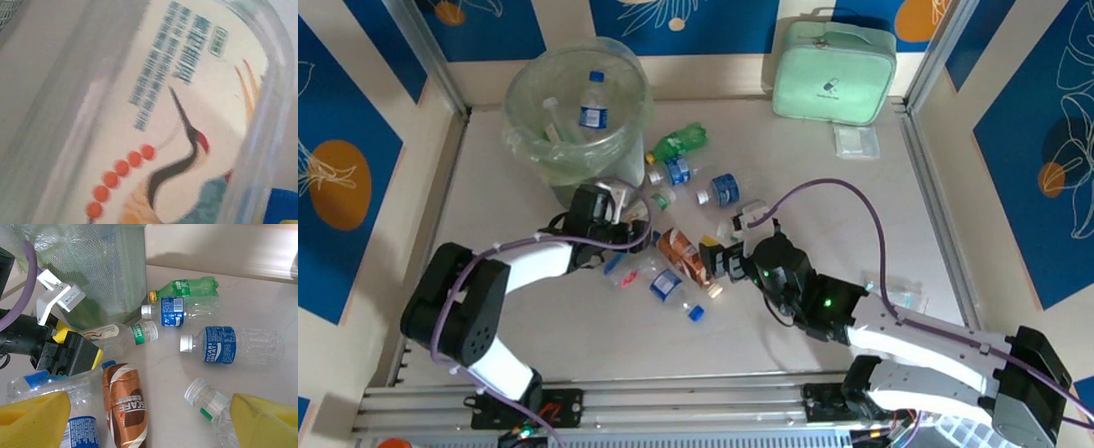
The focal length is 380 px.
how far the point at (46, 16) from the point at (107, 195)
Options: 91 mm | 164 mm | 50 mm
91 mm
In this picture, how far from the camera is the point at (293, 143)?
Options: 107 mm | 160 mm | 360 mm | 240 mm
160 mm
From the camera, how far is the point at (26, 27)?
Options: 248 mm | 453 mm | 74 mm | 135 mm
135 mm
I need the depth offset of the point at (297, 14) relative to the point at (248, 108), please.
Options: 188 mm | 90 mm | 62 mm | 130 mm
90 mm
Say how far the point at (293, 143) is from the point at (26, 27).
Options: 230 mm | 113 mm
113 mm
how much farther is the point at (2, 168) compared to the point at (107, 195)
Options: 51 mm | 99 mm
51 mm
Quick one: depth of the point at (46, 16)?
Options: 610 mm | 139 mm | 291 mm
139 mm
How much distance lies between the point at (248, 108) and the point at (297, 14), point to point?
Options: 67 mm | 42 mm | 109 mm
109 mm
